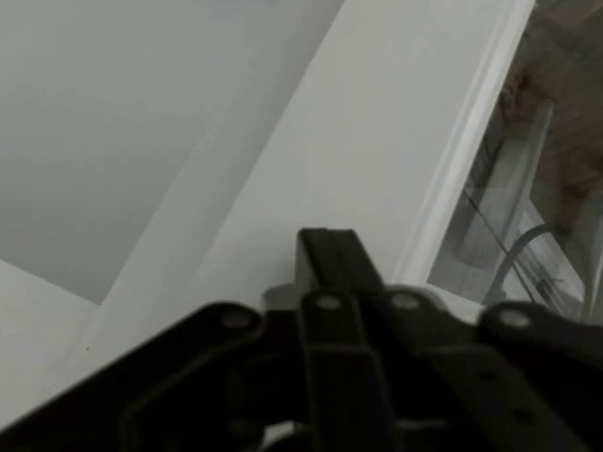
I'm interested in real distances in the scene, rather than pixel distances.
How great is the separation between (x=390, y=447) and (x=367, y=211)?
0.109 meters

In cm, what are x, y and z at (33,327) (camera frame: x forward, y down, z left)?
(22.7, 3.6, 9.5)

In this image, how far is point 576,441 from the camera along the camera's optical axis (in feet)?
0.287

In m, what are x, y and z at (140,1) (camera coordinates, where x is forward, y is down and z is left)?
(0.735, -0.259, 0.185)

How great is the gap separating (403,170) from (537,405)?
0.105 meters

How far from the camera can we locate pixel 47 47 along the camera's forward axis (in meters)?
0.723

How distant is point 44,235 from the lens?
2.145 feet

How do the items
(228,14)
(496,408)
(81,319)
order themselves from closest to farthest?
1. (496,408)
2. (81,319)
3. (228,14)

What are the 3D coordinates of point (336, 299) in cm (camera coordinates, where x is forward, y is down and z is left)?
(13.0, 1.4, -0.6)

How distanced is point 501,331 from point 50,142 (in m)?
0.650

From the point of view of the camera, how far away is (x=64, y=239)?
2.139 ft

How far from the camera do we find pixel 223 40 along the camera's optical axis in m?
0.713

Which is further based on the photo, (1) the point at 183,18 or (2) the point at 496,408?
(1) the point at 183,18

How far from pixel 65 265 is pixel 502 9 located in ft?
1.749

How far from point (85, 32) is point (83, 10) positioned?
0.032 metres

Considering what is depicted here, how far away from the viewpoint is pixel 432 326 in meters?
0.123

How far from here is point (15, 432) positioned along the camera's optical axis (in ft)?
0.290

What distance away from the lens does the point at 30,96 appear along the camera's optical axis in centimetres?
70.4

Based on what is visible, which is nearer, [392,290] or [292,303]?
[392,290]

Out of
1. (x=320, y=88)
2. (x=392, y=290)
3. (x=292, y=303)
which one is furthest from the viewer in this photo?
(x=320, y=88)

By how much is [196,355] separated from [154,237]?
13.5 centimetres

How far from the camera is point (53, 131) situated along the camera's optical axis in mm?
690

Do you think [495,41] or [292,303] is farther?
[495,41]
